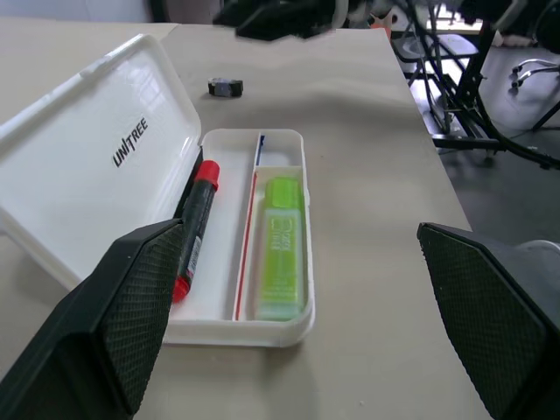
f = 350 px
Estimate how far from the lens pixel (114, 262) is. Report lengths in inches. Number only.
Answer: 2.8
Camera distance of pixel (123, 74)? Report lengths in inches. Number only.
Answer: 7.7
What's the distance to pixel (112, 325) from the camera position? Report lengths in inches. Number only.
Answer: 2.4
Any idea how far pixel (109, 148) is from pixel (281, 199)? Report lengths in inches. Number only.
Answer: 4.1
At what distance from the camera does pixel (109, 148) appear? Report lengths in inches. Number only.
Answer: 6.9
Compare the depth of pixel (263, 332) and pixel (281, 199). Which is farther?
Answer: pixel (281, 199)
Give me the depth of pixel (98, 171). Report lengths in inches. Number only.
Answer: 6.4
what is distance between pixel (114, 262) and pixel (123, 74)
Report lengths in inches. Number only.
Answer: 6.5
